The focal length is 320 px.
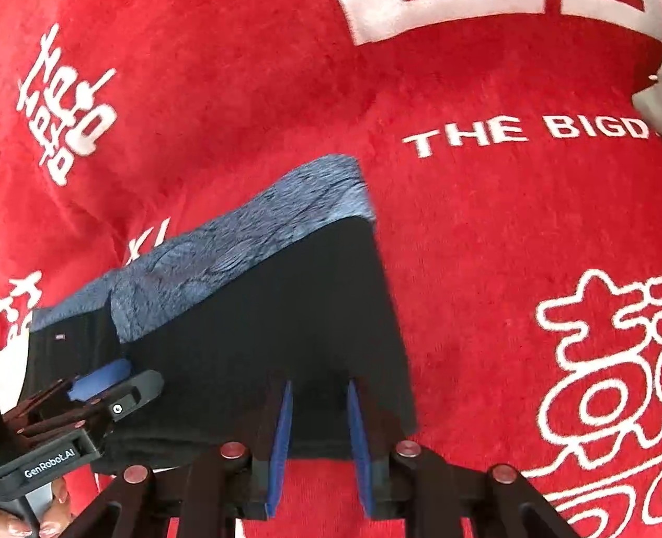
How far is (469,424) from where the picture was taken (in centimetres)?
14.1

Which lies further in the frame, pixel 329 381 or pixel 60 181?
pixel 60 181

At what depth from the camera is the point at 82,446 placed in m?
0.101

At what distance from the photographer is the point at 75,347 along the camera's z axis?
11.85 inches

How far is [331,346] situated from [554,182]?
17.8 centimetres

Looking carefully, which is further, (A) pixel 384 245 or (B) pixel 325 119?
(B) pixel 325 119

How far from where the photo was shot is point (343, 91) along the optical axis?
23.3 centimetres

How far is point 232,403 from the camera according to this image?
0.154m

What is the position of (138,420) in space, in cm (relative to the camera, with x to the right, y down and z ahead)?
(-13.8, 10.4, 18.1)

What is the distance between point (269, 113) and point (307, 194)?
119 millimetres

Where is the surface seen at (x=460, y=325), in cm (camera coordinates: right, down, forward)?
(7.1, 2.9, 16.3)

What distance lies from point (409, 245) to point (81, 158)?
32.1 centimetres

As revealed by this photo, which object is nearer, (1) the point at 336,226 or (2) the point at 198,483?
(2) the point at 198,483

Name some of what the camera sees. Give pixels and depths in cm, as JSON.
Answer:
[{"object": "red blanket", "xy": [509, 244], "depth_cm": 16.8}]

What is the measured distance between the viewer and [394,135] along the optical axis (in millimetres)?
230

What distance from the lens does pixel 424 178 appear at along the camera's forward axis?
20.8 cm

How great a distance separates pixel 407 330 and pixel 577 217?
13.3 cm

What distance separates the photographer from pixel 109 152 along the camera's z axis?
24.7 centimetres
